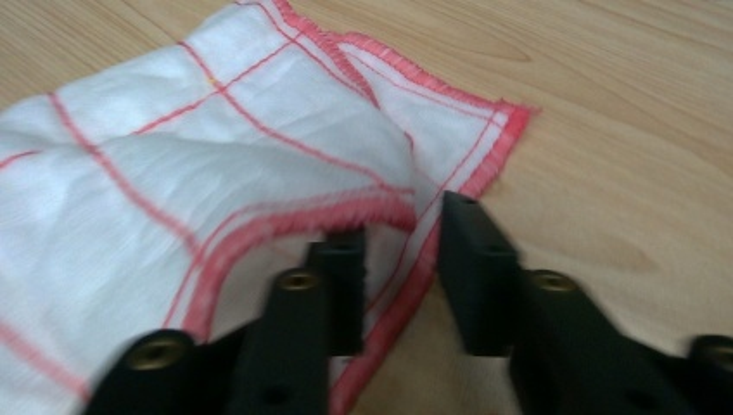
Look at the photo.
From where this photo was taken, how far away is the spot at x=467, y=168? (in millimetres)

132

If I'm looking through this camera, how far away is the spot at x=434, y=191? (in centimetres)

11.2

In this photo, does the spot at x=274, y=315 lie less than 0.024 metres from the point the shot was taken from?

no

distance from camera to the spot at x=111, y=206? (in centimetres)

9.5

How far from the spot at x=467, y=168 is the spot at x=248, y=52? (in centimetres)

9.5

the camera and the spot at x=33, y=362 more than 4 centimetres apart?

yes

